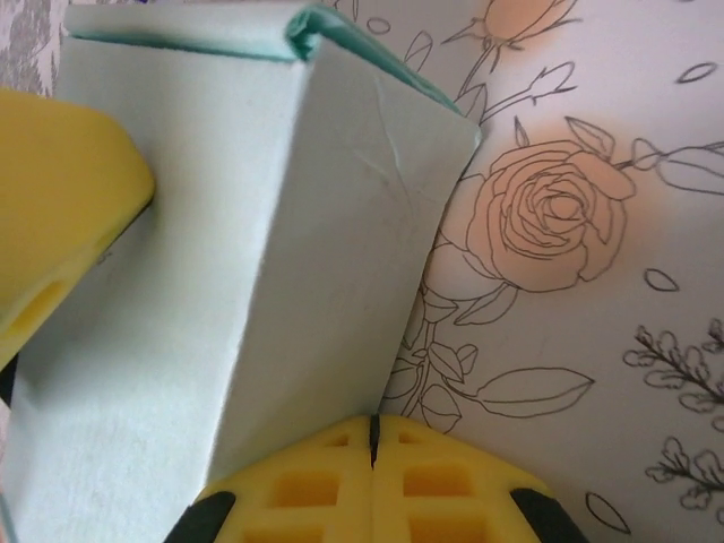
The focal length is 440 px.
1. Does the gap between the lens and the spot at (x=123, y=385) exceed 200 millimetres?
Nope
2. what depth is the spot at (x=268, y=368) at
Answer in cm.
6.8 centimetres
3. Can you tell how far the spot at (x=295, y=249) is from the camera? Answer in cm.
6.3 centimetres
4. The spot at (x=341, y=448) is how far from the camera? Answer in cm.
7.6 centimetres
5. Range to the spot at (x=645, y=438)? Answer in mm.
65 millimetres
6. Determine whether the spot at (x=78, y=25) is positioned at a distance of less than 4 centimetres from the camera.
Nope
